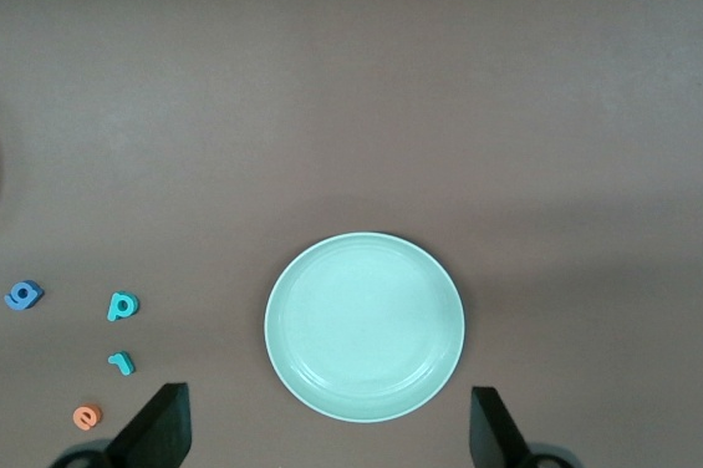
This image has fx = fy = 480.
The forward offset of the blue plate at (365, 326) from the gripper's fingertips along the tool axis is 12.9 in.
Compared with the fingertips, the blue plate at (365, 326) sits off to the side by 0.5 in right.
